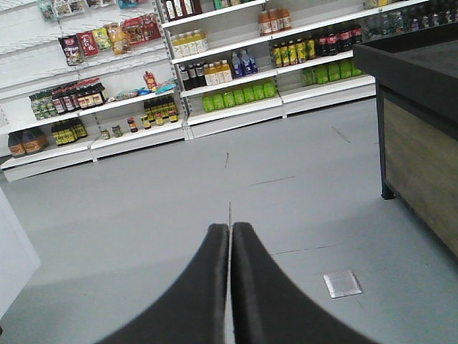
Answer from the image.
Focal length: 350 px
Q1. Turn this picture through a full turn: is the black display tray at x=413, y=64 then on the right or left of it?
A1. Right

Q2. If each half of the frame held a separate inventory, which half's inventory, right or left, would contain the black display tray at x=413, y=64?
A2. Right

